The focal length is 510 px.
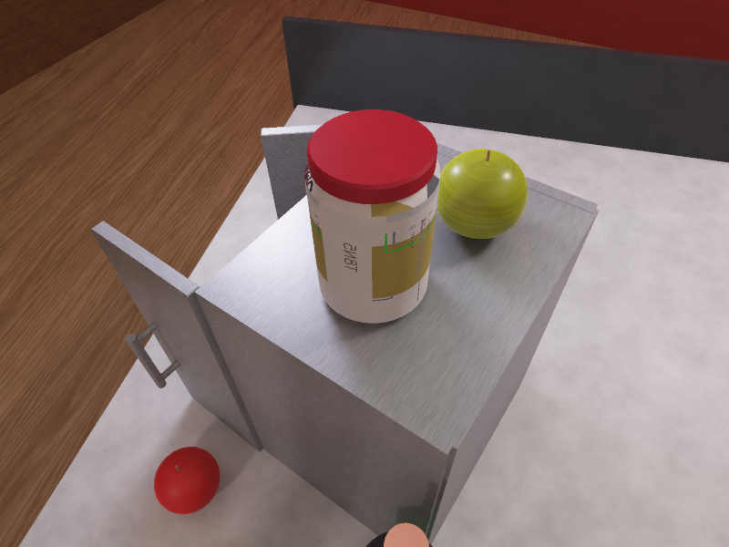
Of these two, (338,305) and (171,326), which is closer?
(338,305)

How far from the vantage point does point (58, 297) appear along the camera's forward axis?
76.20 inches

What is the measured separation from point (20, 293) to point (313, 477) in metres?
1.841

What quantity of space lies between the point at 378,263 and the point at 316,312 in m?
0.091

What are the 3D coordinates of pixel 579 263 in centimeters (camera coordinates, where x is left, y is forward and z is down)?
(-37.2, 88.5, -1.7)

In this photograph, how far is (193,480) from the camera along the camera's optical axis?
595 mm

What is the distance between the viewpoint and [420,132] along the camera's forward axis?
326 millimetres

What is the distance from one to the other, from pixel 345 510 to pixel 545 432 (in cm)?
28.6

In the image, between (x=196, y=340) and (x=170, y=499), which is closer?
(x=196, y=340)

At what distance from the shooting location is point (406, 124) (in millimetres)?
332

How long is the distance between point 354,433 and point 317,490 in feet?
0.921

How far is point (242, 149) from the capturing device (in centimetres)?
251.4

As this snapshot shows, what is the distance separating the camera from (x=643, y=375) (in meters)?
0.745

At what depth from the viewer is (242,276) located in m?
0.431

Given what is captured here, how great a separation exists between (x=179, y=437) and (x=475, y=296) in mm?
491

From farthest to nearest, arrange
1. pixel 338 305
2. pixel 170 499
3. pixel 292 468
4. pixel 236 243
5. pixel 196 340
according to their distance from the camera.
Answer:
pixel 236 243, pixel 292 468, pixel 170 499, pixel 196 340, pixel 338 305

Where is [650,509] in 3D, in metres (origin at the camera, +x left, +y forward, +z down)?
(-0.351, 0.628, 0.290)

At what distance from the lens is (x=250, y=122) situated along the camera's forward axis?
265.9 centimetres

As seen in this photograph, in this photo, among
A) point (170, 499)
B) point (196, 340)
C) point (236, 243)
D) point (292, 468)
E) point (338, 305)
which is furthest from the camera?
point (236, 243)

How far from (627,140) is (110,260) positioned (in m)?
1.023

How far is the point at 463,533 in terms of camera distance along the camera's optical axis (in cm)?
61.4

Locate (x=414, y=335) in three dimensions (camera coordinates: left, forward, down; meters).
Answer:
(-0.038, 0.390, 0.048)

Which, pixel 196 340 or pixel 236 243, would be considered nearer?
pixel 196 340
